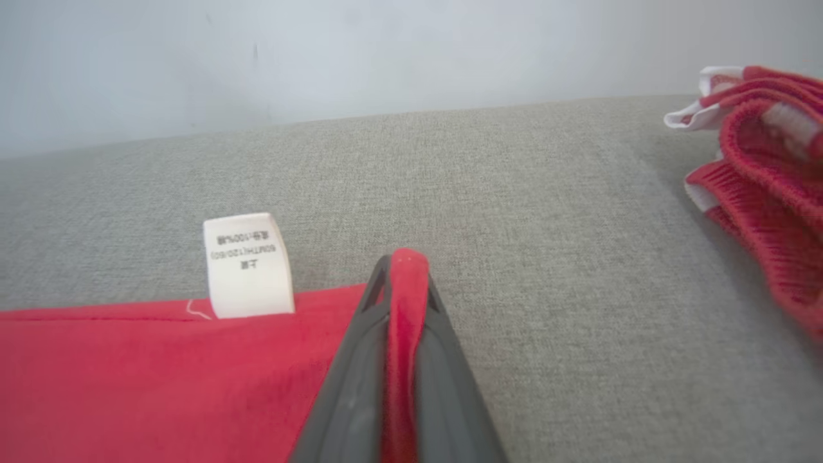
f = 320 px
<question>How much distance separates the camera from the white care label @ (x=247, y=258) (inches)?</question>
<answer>4.4</answer>
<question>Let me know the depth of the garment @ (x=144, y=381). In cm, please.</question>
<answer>10.6</answer>
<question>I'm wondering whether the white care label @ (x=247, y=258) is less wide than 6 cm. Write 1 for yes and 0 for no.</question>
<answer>1</answer>
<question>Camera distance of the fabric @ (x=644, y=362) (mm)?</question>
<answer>105</answer>
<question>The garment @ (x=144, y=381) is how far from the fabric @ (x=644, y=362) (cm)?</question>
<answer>17.1</answer>
